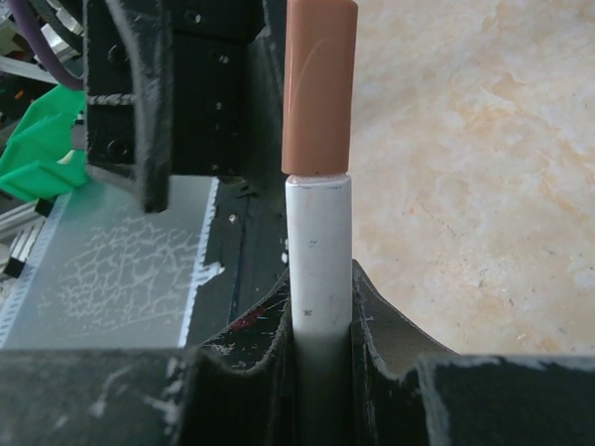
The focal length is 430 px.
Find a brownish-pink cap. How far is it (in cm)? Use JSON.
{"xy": [319, 12], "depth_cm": 6.7}
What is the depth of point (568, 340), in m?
0.29
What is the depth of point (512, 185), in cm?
36.9
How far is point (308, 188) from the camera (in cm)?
7.6
